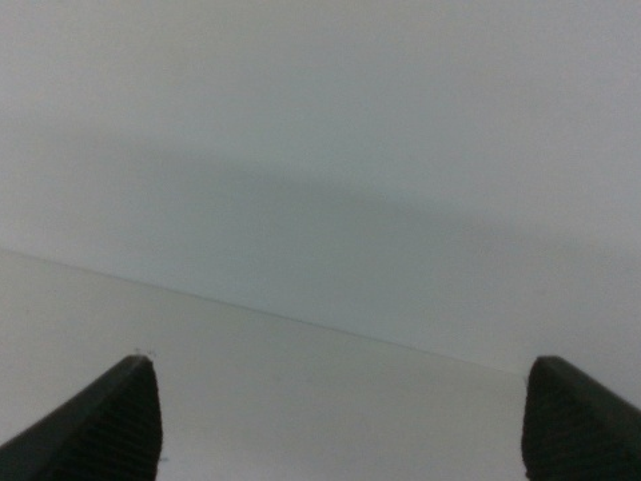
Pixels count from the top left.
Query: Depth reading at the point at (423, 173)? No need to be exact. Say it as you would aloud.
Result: fifty-seven centimetres
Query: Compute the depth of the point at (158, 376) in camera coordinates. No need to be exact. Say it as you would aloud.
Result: fifty-eight centimetres
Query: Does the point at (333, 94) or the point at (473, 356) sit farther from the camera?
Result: the point at (473, 356)
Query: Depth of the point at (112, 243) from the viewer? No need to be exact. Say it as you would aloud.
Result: sixty-six centimetres
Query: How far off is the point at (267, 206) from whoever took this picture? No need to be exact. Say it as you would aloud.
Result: sixty-one centimetres
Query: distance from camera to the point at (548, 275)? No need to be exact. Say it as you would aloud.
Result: sixty-one centimetres
